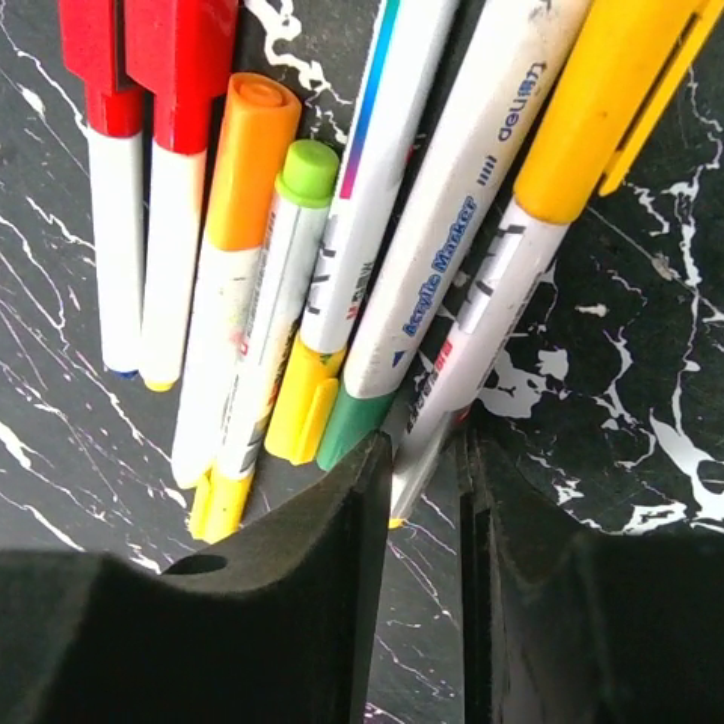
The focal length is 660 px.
What's the range from the camera to the yellow-capped pen at (528, 211)? Roughly is fine. About 4 inches.
left shift needed to align gripper with the yellow-capped pen at (528, 211)? Nope
